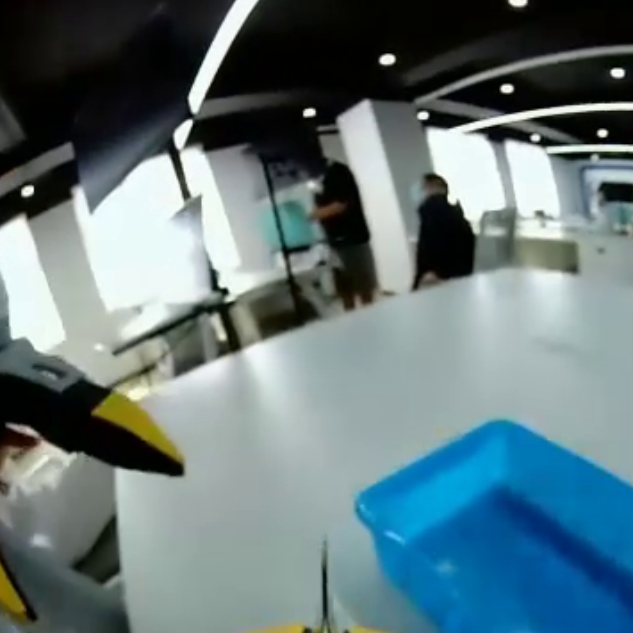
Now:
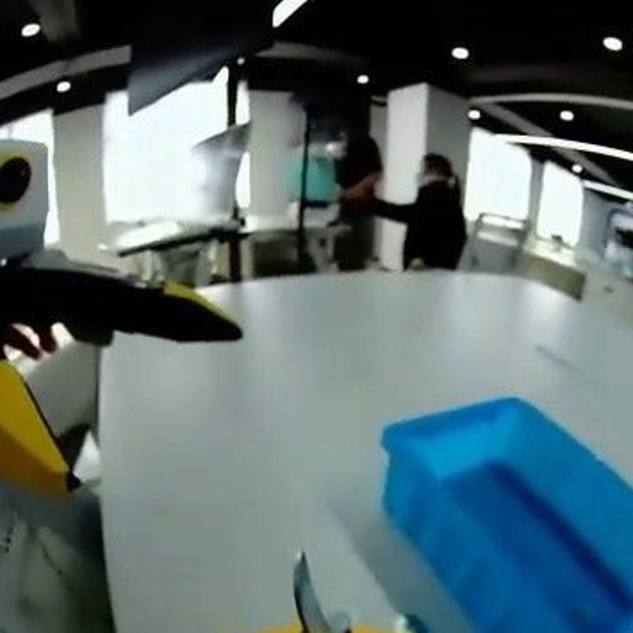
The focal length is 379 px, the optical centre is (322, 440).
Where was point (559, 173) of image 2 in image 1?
[520, 148]
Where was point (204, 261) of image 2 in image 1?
[208, 330]
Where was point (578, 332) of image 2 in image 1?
[576, 309]
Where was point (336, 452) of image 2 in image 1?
[332, 516]
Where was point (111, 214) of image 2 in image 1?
[109, 305]
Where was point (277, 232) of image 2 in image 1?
[271, 286]
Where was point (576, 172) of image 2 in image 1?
[536, 141]
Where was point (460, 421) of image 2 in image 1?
[439, 463]
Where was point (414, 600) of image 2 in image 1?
out of view
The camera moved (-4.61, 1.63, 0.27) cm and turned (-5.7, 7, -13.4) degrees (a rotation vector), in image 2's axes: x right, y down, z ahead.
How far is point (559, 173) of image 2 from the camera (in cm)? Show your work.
Match in image 1: (520, 148)
Lens distortion: too large to triangulate
Depth by eye ~ 370.0 cm
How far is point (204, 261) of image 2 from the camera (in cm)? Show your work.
Match in image 1: (208, 330)
Lens distortion: too large to triangulate
Depth by eye ~ 199.9 cm
